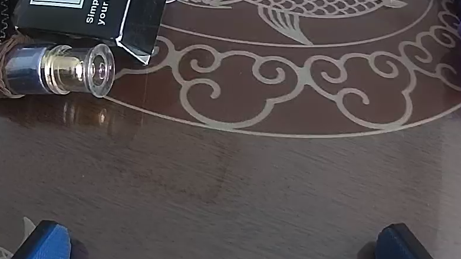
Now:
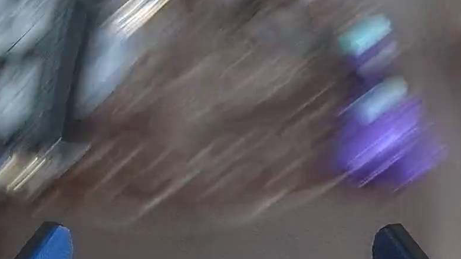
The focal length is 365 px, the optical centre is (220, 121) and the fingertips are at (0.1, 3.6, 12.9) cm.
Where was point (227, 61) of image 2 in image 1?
out of view
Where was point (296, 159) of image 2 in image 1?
[410, 81]
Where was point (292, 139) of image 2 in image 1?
[405, 58]
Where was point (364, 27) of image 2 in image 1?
out of view
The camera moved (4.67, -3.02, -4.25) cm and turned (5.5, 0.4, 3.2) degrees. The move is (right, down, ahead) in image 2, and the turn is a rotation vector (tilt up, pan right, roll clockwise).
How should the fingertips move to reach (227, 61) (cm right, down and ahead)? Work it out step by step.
In image 1: out of view, so can't triangulate
Depth ~ 25.7 cm
Right of the camera = (x - centre x) * depth / focal length = (227 - 220) * 25.7 / 365 = 0.5 cm
Down from the camera = (y - centre y) * depth / focal length = (61 - 121) * 25.7 / 365 = -4.2 cm
From the fingertips = (right, down, depth) - fingertips = (0.5, -4.2, 25.7) - (0.1, 3.6, 12.9) = (0.4, -7.8, 12.8) cm
Between the fingers? no
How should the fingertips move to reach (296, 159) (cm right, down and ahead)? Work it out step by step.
In image 1: (410, 81)
Lens distortion: too large to triangulate
Depth ~ 20.1 cm
Right of the camera = (x - centre x) * depth / focal length = (296 - 220) * 20.1 / 365 = 4.2 cm
Down from the camera = (y - centre y) * depth / focal length = (159 - 121) * 20.1 / 365 = 2.1 cm
From the fingertips = (right, down, depth) - fingertips = (4.2, 2.1, 20.1) - (0.1, 3.6, 12.9) = (4.1, -1.5, 7.2) cm
Between the fingers? no
